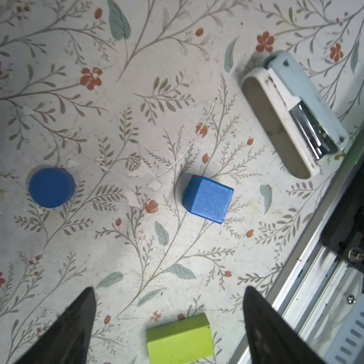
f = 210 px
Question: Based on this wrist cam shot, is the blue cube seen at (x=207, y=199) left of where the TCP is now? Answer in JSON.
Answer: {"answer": false}

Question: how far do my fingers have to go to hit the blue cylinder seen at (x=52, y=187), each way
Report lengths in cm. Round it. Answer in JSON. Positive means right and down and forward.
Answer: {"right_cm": -9, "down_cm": -1, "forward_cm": 8}

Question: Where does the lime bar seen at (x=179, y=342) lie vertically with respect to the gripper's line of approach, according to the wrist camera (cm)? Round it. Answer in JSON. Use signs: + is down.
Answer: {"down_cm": 12}

